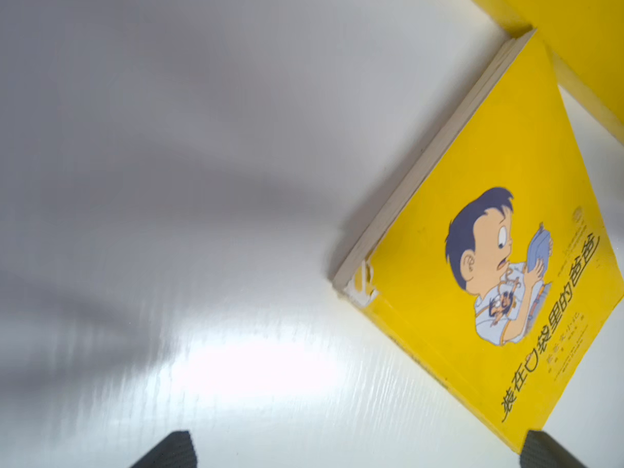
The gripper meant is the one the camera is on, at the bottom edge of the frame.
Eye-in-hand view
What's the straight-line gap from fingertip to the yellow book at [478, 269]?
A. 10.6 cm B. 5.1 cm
A.
